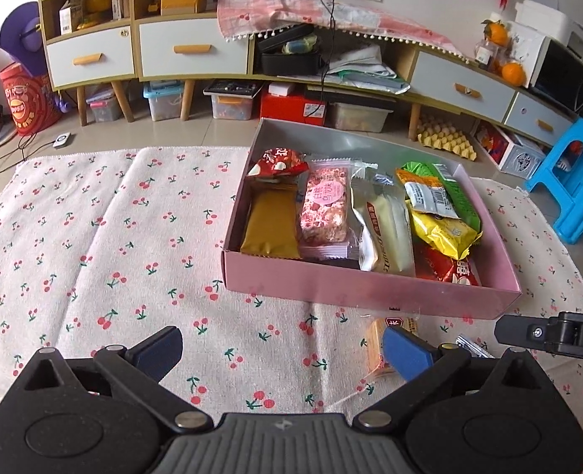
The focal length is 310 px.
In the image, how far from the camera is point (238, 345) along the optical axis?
0.20 m

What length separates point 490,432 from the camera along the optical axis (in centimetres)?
4.6

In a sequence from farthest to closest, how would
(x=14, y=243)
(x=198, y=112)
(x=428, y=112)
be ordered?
(x=428, y=112), (x=198, y=112), (x=14, y=243)

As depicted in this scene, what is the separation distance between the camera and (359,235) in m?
0.23

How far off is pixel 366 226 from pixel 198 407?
171mm

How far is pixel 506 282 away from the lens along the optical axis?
0.24 m

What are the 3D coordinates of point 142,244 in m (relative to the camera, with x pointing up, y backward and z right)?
(-0.006, -0.249, -0.129)

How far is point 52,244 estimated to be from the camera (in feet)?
0.77

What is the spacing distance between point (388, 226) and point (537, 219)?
320 mm

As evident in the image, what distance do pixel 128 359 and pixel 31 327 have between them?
0.18 metres

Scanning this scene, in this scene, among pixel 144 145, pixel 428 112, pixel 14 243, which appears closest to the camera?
pixel 14 243

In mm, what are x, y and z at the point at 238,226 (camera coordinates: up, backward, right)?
(8, -223, -38)

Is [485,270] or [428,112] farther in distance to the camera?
[428,112]

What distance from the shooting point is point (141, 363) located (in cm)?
8.9

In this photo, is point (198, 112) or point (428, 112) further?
point (428, 112)

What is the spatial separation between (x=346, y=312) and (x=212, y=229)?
135mm

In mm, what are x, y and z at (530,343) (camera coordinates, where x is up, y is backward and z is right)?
(-57, -130, 136)

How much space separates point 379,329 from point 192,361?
0.13 m

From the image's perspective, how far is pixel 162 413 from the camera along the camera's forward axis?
0.188 feet

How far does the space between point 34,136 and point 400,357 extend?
1487 mm

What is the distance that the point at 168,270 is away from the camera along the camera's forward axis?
0.766 ft

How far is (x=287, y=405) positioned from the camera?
6.96 inches

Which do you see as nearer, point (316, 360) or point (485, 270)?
point (316, 360)
